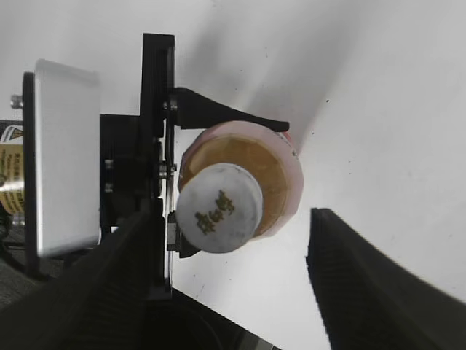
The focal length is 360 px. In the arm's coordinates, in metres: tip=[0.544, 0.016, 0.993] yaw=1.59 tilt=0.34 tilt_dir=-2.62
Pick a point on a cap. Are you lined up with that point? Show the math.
Cap: at (218, 208)
Going straight down, the gripper lands at: (231, 236)
Error right in the image ~ -0.001 m
Error up in the image ~ 0.015 m
Image right, in the arm's axes = (cos(yaw), sin(yaw)) = (cos(1.59), sin(1.59)) = (-0.019, 1.000)
Image up, in the arm's axes = (-sin(yaw), cos(yaw)) = (-1.000, -0.019)
Move = error right * image right + error up * image up = -0.001 * (-0.019, 1.000) + 0.015 * (-1.000, -0.019) = (-0.015, -0.001) m
New position = tip + move = (0.544, 0.016) + (-0.015, -0.001) = (0.529, 0.015) m
Distance to move = sqrt((-0.015)**2 + (-0.001)**2) = 0.015 m
Lined up (within 0.02 m)? 0.015 < 0.02, so yes
